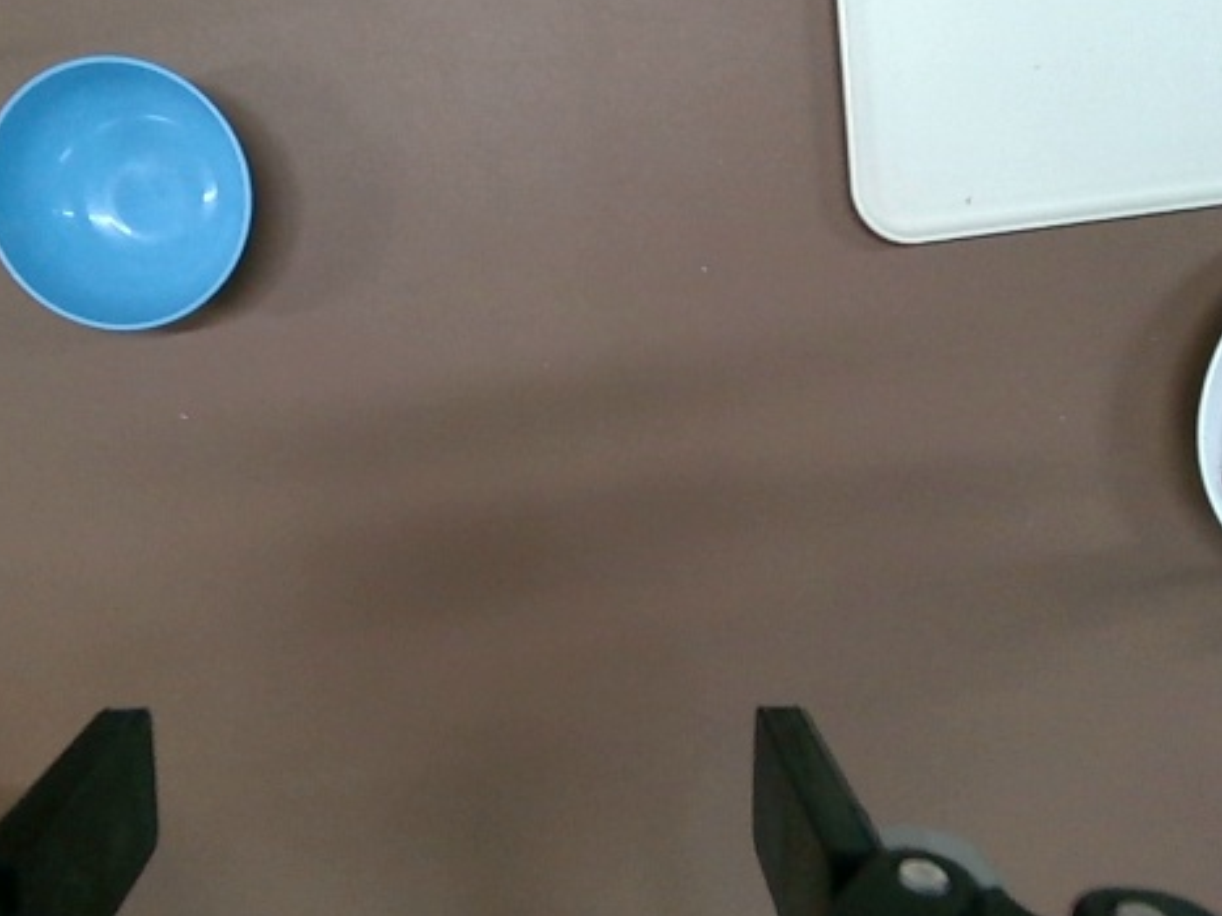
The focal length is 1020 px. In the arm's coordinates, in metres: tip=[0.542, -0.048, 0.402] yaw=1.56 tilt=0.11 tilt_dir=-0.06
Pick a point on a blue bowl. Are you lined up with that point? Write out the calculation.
Blue bowl: at (113, 176)
Spot straight below the gripper: (505, 316)
Error right in the picture ≈ -0.205 m
Error up in the picture ≈ 0.082 m
Picture right, in the arm's axes = (cos(yaw), sin(yaw)) = (cos(1.56), sin(1.56)) = (0.011, 1.000)
Picture up, in the arm's axes = (-sin(yaw), cos(yaw)) = (-1.000, 0.011)
Move = error right * picture right + error up * picture up = -0.205 * (0.011, 1.000) + 0.082 * (-1.000, 0.011) = (-0.084, -0.204) m
New position = tip + move = (0.542, -0.048) + (-0.084, -0.204) = (0.458, -0.252) m
Length of the move = sqrt((-0.084)^2 + (-0.204)^2) = 0.221 m
Lined up (within 0.02 m)? 0.221 >= 0.02, so no
